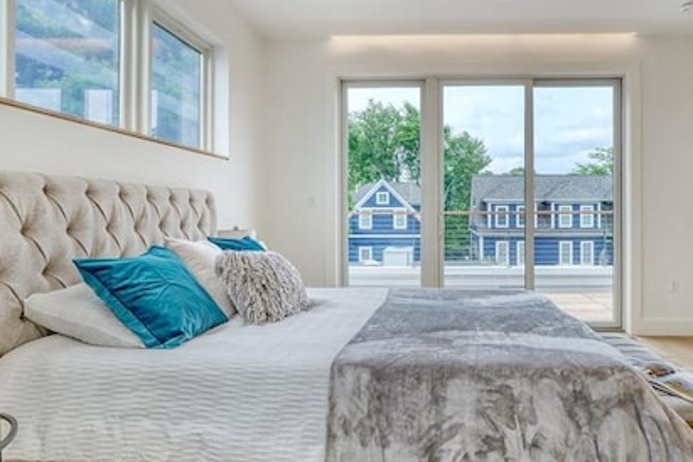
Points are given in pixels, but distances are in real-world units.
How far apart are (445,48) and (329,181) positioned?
156 centimetres

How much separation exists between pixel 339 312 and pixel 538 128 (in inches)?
113

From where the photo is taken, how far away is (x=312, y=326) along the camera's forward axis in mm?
1830

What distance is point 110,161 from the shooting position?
2.28m

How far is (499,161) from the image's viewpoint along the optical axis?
3.96 meters

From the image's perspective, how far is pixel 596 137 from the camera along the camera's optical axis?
3824 mm

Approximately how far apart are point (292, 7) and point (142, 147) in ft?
5.49

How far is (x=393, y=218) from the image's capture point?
417 centimetres

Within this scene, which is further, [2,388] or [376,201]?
[376,201]

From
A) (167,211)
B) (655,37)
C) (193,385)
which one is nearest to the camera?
(193,385)

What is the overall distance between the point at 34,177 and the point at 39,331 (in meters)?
0.53

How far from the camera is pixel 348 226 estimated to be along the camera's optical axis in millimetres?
4257

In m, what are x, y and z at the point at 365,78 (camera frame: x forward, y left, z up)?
(4.12, -0.19, 1.39)

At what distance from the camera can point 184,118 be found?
3.18 metres

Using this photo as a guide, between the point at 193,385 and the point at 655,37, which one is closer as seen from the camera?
the point at 193,385

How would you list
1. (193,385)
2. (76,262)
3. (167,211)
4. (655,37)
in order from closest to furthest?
(193,385)
(76,262)
(167,211)
(655,37)

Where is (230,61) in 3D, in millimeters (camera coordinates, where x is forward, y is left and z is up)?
(3467, 813, 1241)

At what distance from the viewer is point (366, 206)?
422 centimetres

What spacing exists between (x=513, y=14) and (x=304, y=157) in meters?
2.11

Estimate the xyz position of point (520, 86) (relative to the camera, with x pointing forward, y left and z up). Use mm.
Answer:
(3887, -1589, 1316)

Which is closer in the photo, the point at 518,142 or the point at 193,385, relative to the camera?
the point at 193,385

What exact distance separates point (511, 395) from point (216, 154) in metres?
2.73

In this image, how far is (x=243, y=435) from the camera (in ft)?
4.48
